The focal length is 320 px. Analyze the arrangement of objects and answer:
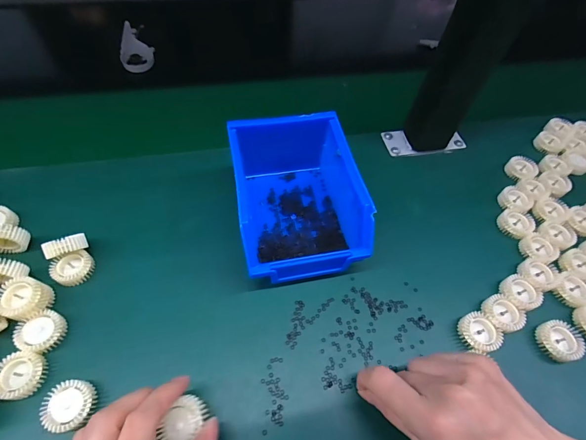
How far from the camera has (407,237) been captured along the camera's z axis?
325mm

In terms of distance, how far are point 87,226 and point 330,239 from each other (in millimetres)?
241

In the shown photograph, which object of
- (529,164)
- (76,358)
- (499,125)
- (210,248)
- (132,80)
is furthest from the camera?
(132,80)

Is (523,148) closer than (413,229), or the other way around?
(413,229)

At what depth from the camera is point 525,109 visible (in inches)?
70.90

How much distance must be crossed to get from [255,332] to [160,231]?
141 millimetres

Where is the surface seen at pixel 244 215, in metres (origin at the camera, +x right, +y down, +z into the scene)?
(-0.037, -0.004, 0.248)

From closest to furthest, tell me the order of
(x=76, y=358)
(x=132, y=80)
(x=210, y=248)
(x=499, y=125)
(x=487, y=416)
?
(x=487, y=416), (x=76, y=358), (x=210, y=248), (x=499, y=125), (x=132, y=80)

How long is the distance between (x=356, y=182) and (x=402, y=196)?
0.354 feet

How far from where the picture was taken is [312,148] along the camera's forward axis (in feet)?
1.122

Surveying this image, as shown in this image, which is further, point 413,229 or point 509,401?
point 413,229

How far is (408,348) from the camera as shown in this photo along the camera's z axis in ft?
0.877

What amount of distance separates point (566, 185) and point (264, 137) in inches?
13.36

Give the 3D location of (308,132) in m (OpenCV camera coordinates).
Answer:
(0.015, -0.088, 0.325)

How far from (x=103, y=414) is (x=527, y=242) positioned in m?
0.376

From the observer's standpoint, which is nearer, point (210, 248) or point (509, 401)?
point (509, 401)

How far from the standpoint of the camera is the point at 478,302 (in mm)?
292

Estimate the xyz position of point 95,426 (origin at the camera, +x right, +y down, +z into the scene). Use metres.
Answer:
(-0.106, 0.111, 0.173)

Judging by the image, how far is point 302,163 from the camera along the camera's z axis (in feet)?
1.164

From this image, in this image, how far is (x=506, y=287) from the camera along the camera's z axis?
0.963 feet

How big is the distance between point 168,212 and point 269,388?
0.637 feet

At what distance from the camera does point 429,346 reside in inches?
10.60

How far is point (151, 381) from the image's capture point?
25.1 cm
